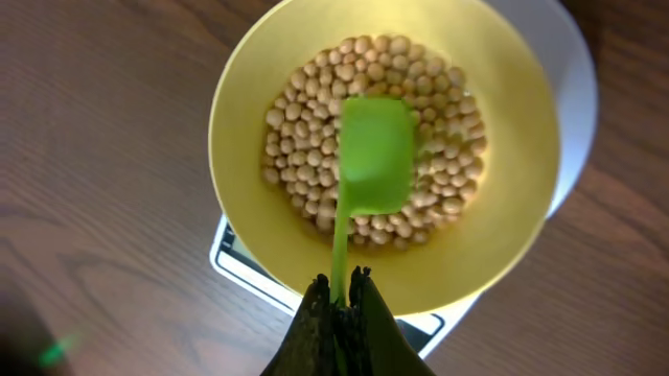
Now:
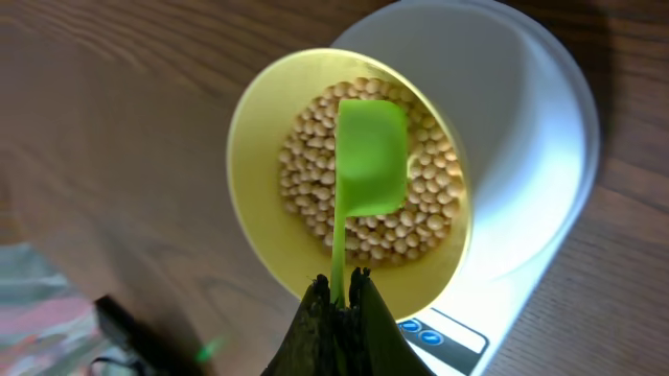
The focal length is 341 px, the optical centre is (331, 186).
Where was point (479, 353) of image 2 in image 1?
[431, 335]
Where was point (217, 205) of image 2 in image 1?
[116, 159]
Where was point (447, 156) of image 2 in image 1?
[474, 133]
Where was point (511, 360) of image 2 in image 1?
[453, 343]
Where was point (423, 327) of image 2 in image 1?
hidden
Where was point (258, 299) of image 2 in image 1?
[159, 281]
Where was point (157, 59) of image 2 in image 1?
out of view
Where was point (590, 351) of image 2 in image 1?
[519, 327]
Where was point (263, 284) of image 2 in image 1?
[170, 263]
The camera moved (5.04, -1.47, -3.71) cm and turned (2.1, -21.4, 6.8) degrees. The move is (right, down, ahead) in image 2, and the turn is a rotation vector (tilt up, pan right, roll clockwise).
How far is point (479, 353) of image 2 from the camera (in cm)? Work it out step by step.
Same point in image 1: (431, 335)
Lens distortion: small
Without the rotation = (431, 335) rotated by (-2.1, 21.4, -6.8) degrees = (623, 362)
Disparity in x = 623 − 479 = 144 px
Pixels from centre = 623 − 331 = 292 px
Depth = (focal length × move right − pixels from centre × move ahead) ÷ disparity = (341 × 5.04 − 292 × (-3.71)) ÷ 144 = (1718.64 − (-1083.32)) ÷ 144 = 2801.96 ÷ 144 = 19.5 cm
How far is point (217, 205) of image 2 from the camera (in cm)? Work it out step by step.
Same point in image 1: (116, 159)
Lens distortion: small
Without the rotation = (116, 159) rotated by (-2.1, 21.4, -6.8) degrees = (265, 190)
Disparity in x = 265 − 217 = 48 px
Pixels from centre = 265 − 331 = -66 px
Depth = (focal length × move right − pixels from centre × move ahead) ÷ disparity = (341 × 5.04 − (-66) × (-3.71)) ÷ 48 = (1718.64 − 244.86) ÷ 48 = 1473.78 ÷ 48 = 30.7 cm
